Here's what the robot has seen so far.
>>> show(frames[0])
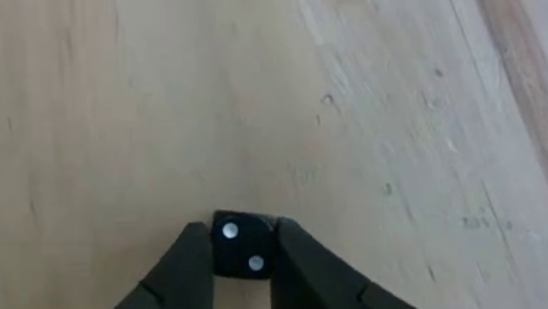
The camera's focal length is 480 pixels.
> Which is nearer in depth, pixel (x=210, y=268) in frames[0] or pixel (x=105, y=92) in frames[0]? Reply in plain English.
Pixel (x=210, y=268) in frames[0] is in front.
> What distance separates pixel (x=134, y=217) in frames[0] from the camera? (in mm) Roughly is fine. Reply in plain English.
105mm or so.
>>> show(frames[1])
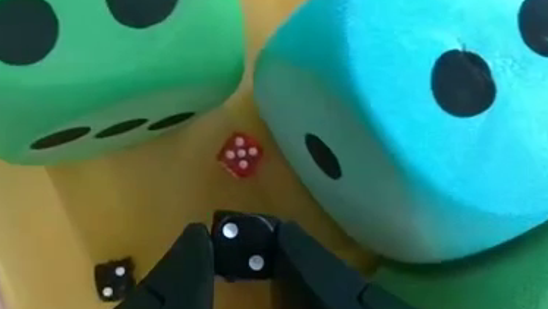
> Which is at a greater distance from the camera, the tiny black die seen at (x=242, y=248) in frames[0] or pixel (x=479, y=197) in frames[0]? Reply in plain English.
The more distant is pixel (x=479, y=197) in frames[0].
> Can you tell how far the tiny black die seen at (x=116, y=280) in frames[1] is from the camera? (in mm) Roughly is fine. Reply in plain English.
That's 173mm.
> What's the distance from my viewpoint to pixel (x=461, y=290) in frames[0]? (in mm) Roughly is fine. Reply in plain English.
I'd estimate 116mm.
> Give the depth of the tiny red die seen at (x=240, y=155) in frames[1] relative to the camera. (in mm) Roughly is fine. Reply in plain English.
Maybe 189mm.
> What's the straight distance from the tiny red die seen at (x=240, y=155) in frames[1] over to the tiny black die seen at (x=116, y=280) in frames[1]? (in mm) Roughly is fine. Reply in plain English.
Close to 68mm.
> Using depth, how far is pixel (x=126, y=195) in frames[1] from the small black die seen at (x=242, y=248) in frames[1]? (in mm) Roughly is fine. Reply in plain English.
95mm
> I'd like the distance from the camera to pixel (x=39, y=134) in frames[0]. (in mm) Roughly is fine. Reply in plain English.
Pixel (x=39, y=134) in frames[0] sits about 104mm away.
